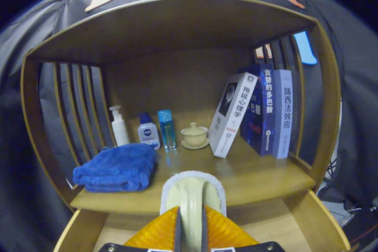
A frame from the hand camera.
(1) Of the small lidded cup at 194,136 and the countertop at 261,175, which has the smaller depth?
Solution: countertop
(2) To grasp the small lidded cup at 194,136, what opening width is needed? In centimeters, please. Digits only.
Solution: 7.2
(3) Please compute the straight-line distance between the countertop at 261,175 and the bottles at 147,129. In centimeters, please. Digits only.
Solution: 35.0
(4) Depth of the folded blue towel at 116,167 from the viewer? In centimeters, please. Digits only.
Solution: 28.9
